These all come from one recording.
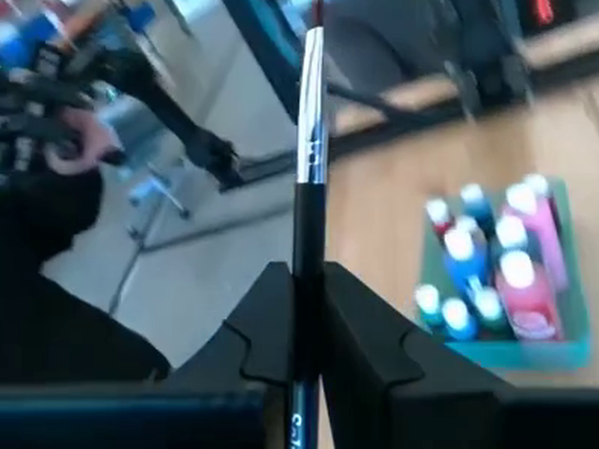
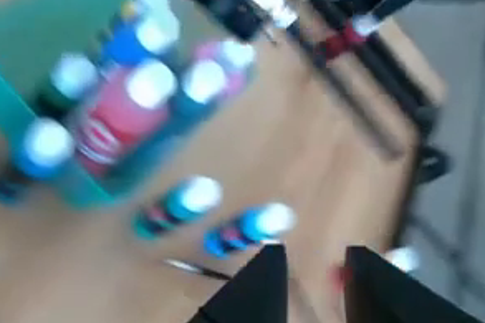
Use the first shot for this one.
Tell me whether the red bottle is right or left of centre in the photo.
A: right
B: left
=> A
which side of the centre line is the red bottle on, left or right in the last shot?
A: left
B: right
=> A
